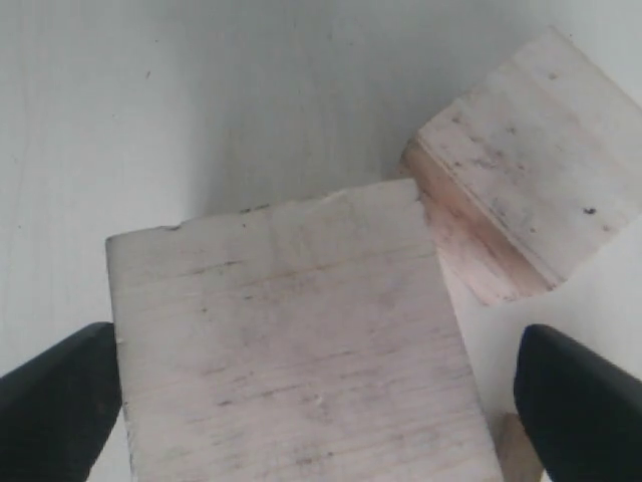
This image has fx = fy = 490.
**Question:** Depth estimate for the largest cube at column 292, row 342, please. Give it in inches.
**Answer:** 4.5

**Question:** Measure how far the largest cube at column 292, row 342 and the spot at pixel column 197, row 347 are from each other. Give it in inches.
**Answer:** 0.9

**Question:** Okay, the spot at pixel column 87, row 194 versus the spot at pixel column 536, row 374: which one's closer to the camera?
**Answer:** spot at pixel column 536, row 374

